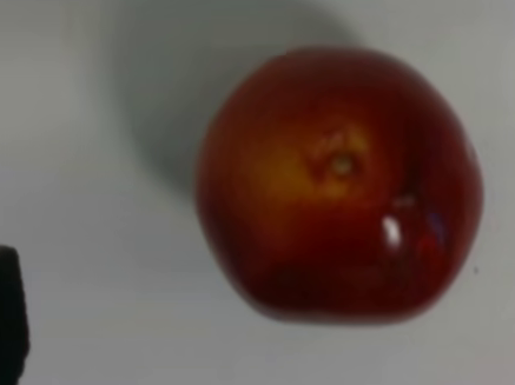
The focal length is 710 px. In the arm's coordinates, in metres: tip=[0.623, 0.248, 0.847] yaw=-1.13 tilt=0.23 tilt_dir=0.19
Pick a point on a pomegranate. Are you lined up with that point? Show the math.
Pomegranate: pixel (339, 183)
Where the gripper would land: (301, 238)
Gap right in the picture: about 0.009 m
Gap up in the picture: about 0.011 m
Picture right, in the arm's axes = (cos(yaw), sin(yaw)) = (cos(-1.13), sin(-1.13)) = (0.427, -0.904)
Picture up, in the arm's axes = (-sin(yaw), cos(yaw)) = (0.904, 0.427)
Move = gap right * picture right + gap up * picture up = 0.009 * (0.427, -0.904) + 0.011 * (0.904, 0.427) = (0.014, -0.003) m
Goal = tip + move = (0.623, 0.248) + (0.014, -0.003) = (0.637, 0.245) m
Distance to move = sqrt(0.014^2 + (-0.003)^2) = 0.014 m
Lined up (within 0.02 m)? 0.014 < 0.02, so yes
